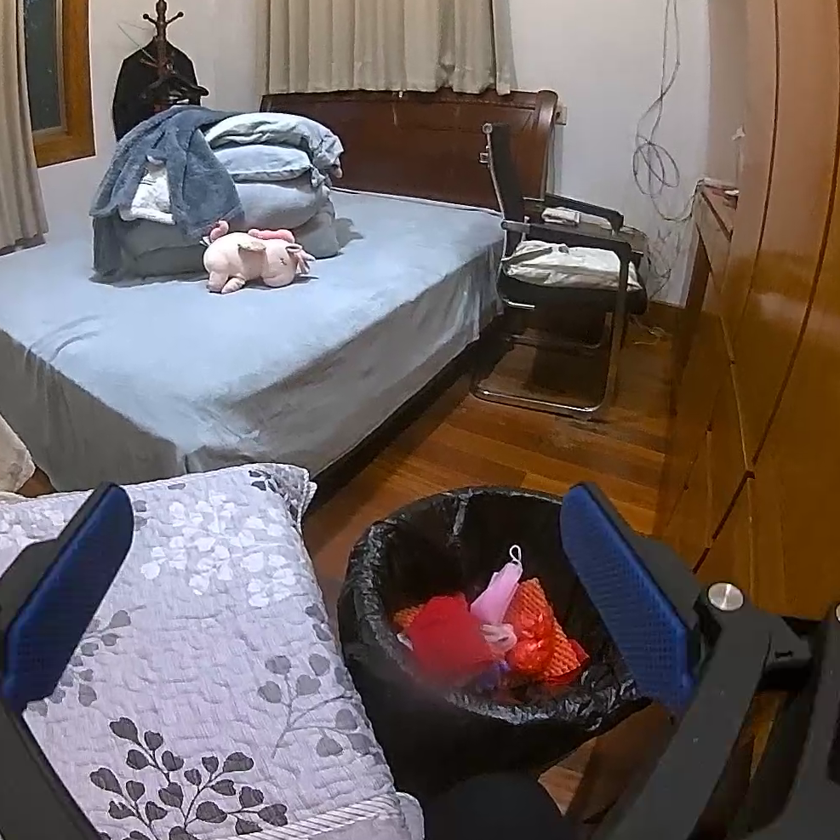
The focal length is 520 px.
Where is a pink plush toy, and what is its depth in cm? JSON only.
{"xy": [238, 255], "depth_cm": 142.9}
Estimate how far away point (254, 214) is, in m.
1.573
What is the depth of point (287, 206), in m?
1.586
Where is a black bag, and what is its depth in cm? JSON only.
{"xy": [446, 544], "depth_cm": 57.4}
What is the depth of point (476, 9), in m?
2.072
